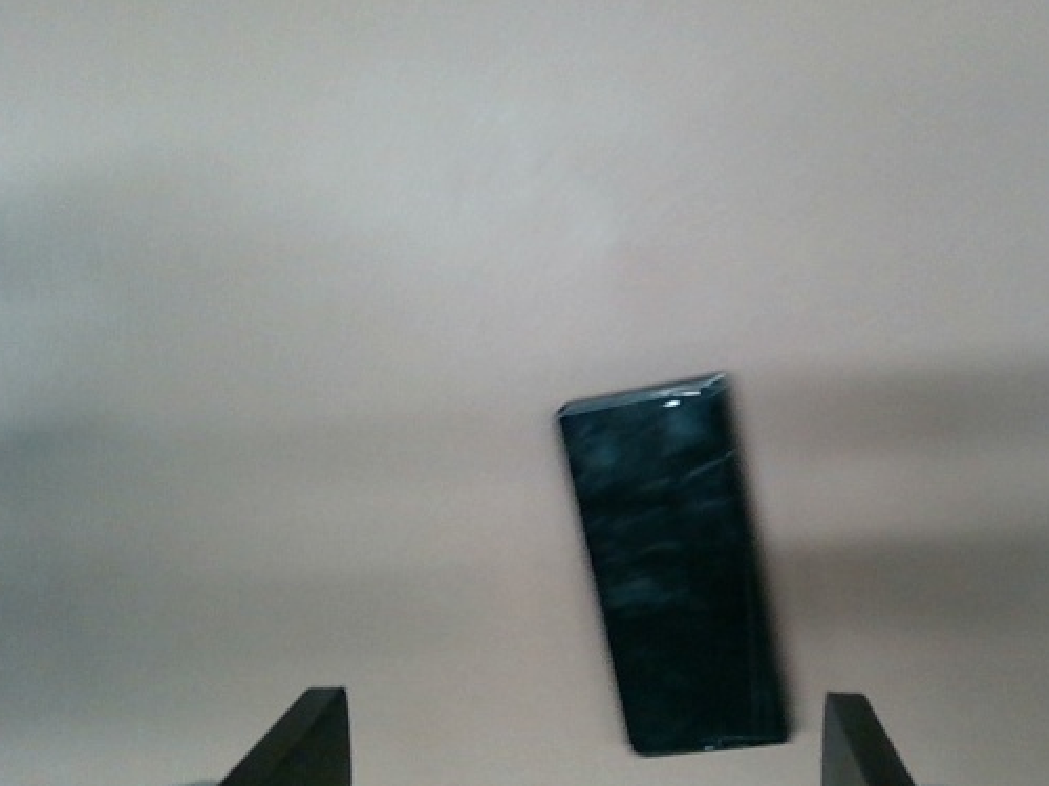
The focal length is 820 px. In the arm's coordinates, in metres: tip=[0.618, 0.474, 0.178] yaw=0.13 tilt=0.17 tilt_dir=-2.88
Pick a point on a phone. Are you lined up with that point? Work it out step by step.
Phone: pixel (653, 455)
Spot straight below the gripper: (686, 504)
Gap right in the image: about -0.014 m
Gap up in the image: about 0.020 m
Image right, in the arm's axes = (cos(yaw), sin(yaw)) = (cos(0.13), sin(0.13)) = (0.992, 0.130)
Image up, in the arm's axes = (-sin(yaw), cos(yaw)) = (-0.130, 0.992)
Move = gap right * image right + gap up * image up = -0.014 * (0.992, 0.130) + 0.020 * (-0.130, 0.992) = (-0.016, 0.018) m
Target = tip + move = (0.618, 0.474) + (-0.016, 0.018) = (0.602, 0.492) m
Distance to move = sqrt((-0.016)^2 + 0.018^2) = 0.024 m
Lined up (within 0.02 m)? 0.024 >= 0.02, so no
